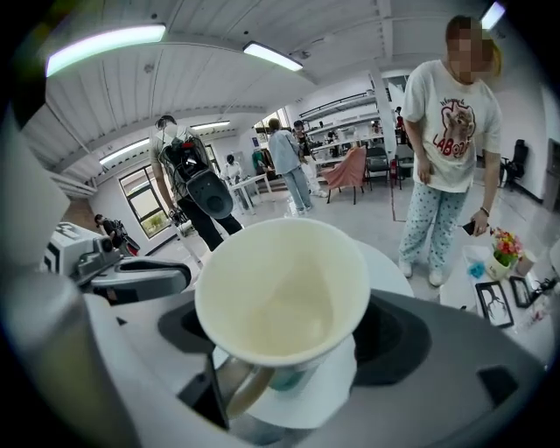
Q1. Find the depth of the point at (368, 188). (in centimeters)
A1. roughly 235.4 centimeters

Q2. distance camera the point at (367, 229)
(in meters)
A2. roughly 1.389 meters

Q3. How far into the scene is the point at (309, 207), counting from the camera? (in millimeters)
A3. roughly 2353 millimeters

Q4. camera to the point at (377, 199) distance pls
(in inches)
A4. roughly 75.0 inches

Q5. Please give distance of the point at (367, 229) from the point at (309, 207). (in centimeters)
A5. roughly 114.5 centimeters

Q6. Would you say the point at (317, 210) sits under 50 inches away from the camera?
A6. no

